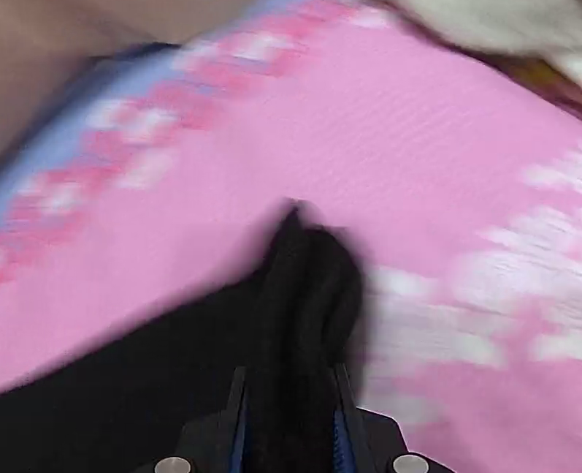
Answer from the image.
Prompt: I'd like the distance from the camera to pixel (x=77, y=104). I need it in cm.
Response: Its depth is about 45.5 centimetres.

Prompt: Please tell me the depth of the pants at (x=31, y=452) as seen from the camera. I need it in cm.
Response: The depth is 19.7 centimetres.

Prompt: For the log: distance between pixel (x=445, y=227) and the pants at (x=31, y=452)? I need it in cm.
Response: It's about 24.0 centimetres.

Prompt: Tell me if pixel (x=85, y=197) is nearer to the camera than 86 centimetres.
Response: yes

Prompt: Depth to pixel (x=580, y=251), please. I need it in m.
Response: Maybe 0.150 metres.

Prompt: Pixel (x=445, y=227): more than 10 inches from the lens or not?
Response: no

